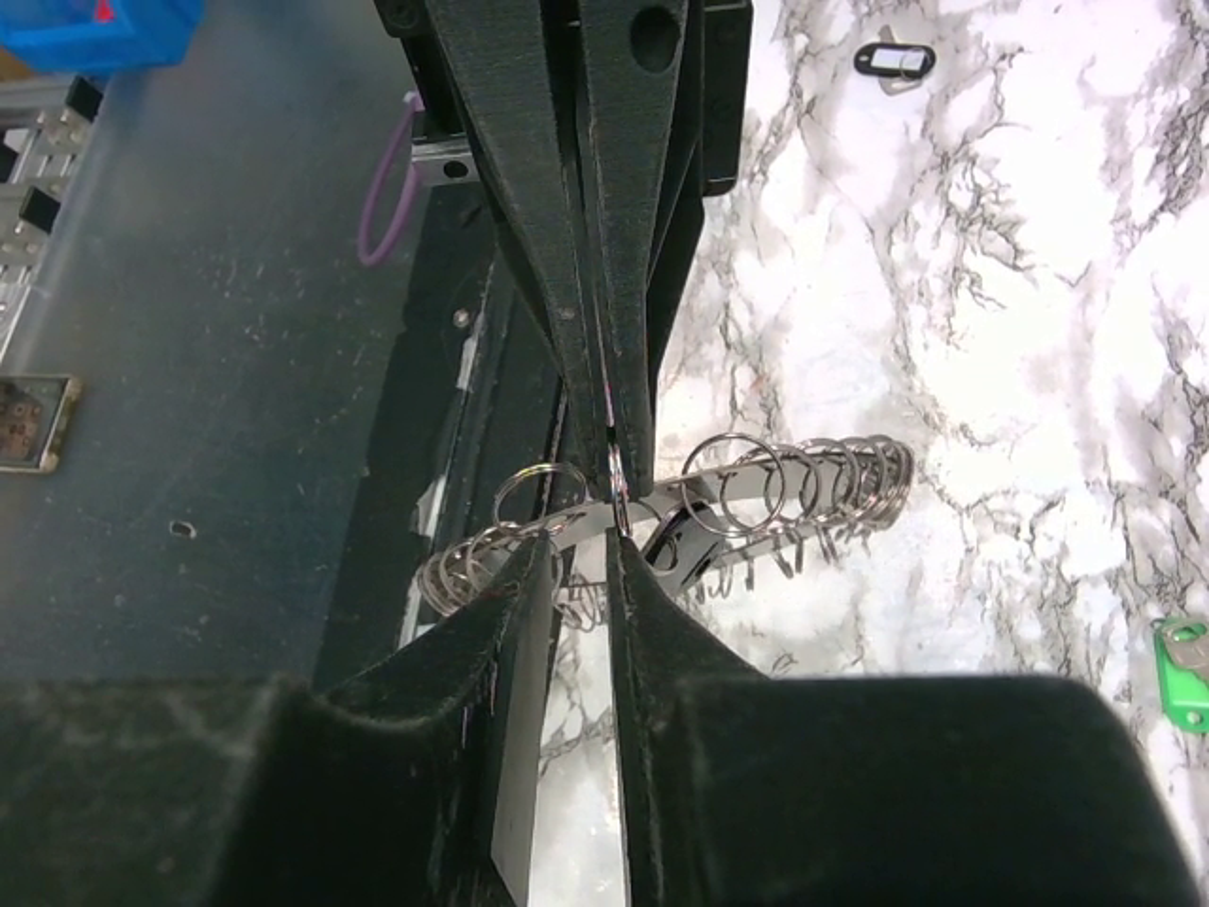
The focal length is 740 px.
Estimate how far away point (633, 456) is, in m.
0.14
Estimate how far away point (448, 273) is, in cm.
50.7
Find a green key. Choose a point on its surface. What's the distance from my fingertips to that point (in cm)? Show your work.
Where the fingertips would meet: at (579, 555), depth ≈ 14.9 cm
Green key: at (1177, 656), depth ≈ 33.0 cm
Ahead = object depth − fingertip depth = 33.0 − 14.9 = 18.1 cm
Right of the fingertips ≈ 26.2 cm
Down from the fingertips ≈ 7.0 cm
Distance = √(ahead² + right² + down²) = √(18.1² + 26.2² + 7.0²) = 32.6 cm
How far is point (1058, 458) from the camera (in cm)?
36.9
